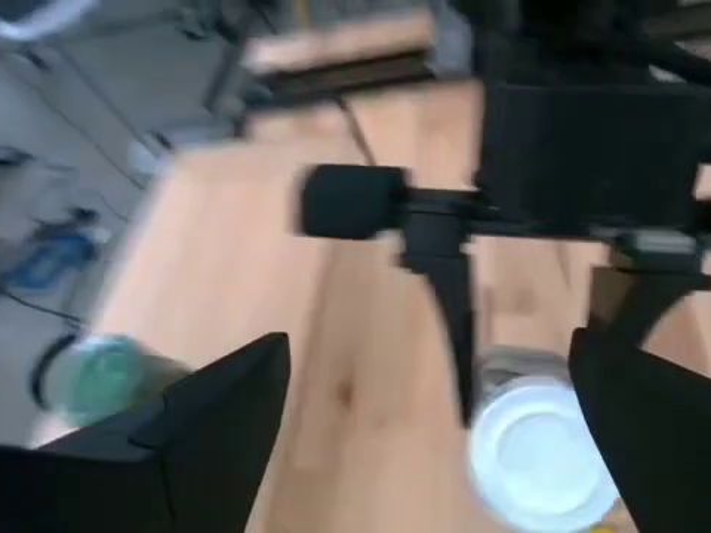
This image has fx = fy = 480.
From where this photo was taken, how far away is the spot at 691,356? 0.375 meters
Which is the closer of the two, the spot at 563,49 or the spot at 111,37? The spot at 563,49
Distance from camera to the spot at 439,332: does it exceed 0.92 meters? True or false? False
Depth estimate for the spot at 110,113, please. 2.527 meters
